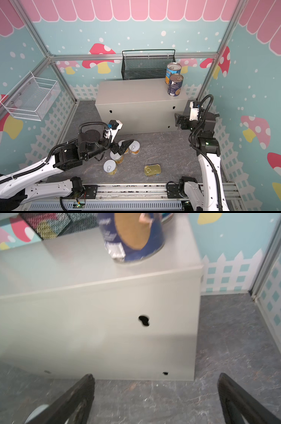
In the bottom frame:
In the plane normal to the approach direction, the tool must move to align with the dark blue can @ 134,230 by 19 millimetres left and 96 millimetres up.
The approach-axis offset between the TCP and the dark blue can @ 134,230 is 82 millimetres.
